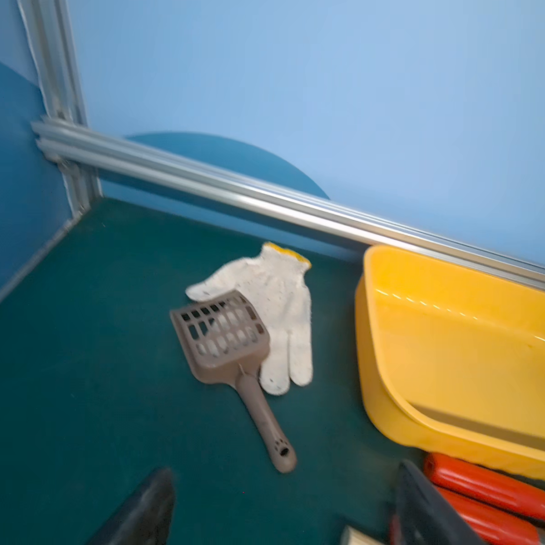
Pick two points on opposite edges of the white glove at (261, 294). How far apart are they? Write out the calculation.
Actual size: about 15.3 cm
Opposite edges: (234, 260), (311, 356)
Apparent size = sqrt((311 - 234)^2 + (356 - 260)^2) = 123 px
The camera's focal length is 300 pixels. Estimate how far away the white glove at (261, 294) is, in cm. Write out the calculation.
Distance = focal length * actual size / apparent size = 300 * 15.3 / 123 = 37.3 cm
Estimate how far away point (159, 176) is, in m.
0.385
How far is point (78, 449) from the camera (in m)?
0.235
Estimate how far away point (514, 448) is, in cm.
25.0
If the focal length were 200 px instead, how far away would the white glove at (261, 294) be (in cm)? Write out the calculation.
Distance = focal length * actual size / apparent size = 200 * 15.3 / 123 = 24.9 cm
